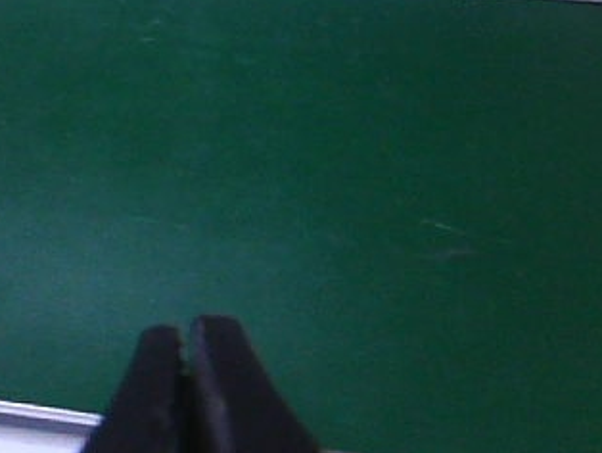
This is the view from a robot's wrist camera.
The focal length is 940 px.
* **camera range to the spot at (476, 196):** 29.1 centimetres
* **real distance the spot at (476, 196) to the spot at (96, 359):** 12.2 centimetres
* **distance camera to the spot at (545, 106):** 30.2 centimetres
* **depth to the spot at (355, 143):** 29.4 centimetres
